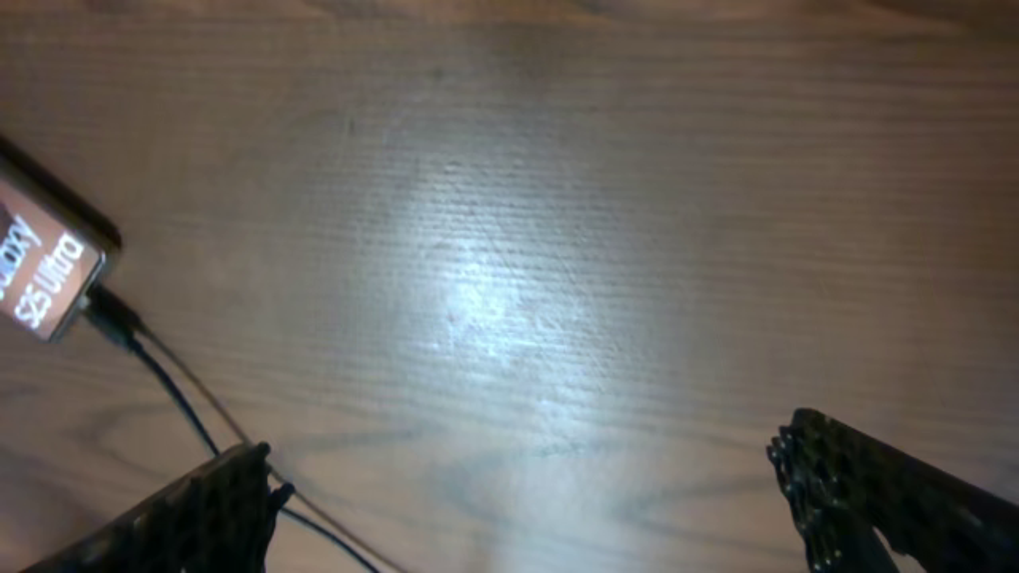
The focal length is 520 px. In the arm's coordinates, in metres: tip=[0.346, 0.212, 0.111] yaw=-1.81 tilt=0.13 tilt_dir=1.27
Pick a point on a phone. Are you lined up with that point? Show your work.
Phone: at (58, 237)
Spot straight below the gripper: (545, 249)
Error right in the picture ≈ -0.205 m
Error up in the picture ≈ -0.001 m
Picture right, in the arm's axes = (cos(yaw), sin(yaw)) = (cos(-1.81), sin(-1.81)) = (-0.237, -0.972)
Picture up, in the arm's axes = (-sin(yaw), cos(yaw)) = (0.972, -0.237)
Move = error right × picture right + error up × picture up = -0.205 × (-0.237, -0.972) + (-0.001) × (0.972, -0.237) = (0.048, 0.199) m
New position = tip + move = (0.346, 0.212) + (0.048, 0.199) = (0.394, 0.411) m
Length of the move = √(0.048² + 0.199²) = 0.205 m
Lined up (within 0.02 m)? 0.205 ≥ 0.02, so no
